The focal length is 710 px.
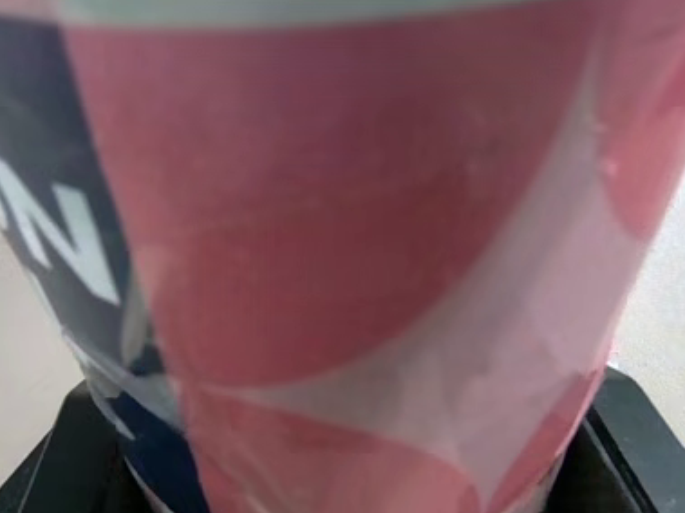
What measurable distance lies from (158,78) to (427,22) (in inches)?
0.61

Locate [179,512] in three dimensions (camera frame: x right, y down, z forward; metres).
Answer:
(-0.015, 0.023, 0.061)

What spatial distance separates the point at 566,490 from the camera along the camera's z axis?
0.235 feet

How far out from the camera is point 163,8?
0.127ft

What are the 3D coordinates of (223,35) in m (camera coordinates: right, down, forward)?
(-0.007, -0.012, 0.039)

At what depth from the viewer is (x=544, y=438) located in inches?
2.34

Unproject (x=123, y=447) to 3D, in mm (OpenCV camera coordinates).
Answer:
(-20, 18, 63)

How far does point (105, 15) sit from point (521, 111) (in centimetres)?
2.5

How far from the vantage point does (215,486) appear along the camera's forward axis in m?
0.056

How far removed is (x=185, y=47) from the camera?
0.131 feet

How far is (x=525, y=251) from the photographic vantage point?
0.169ft

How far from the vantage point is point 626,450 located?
6.5cm

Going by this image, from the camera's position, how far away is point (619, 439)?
0.066 metres

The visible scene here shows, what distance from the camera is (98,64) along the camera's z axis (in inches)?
1.62

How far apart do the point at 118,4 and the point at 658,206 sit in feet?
0.139

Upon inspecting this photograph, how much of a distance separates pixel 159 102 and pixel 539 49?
0.022 m
